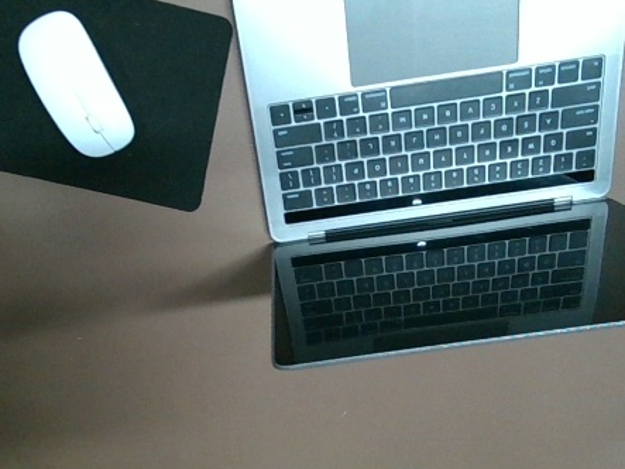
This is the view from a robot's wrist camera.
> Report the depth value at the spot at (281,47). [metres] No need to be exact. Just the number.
0.44
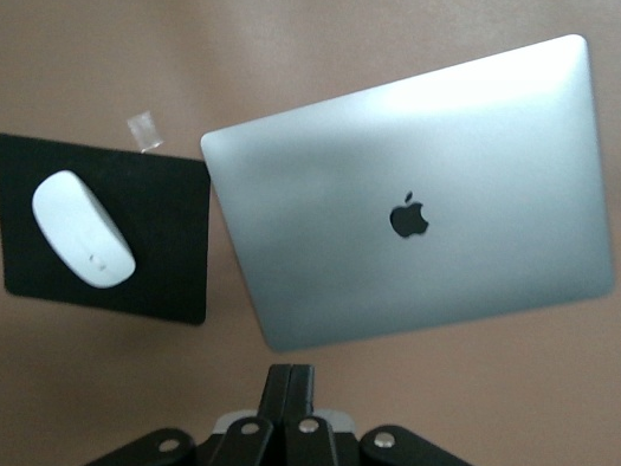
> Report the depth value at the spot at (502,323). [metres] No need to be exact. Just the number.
0.40
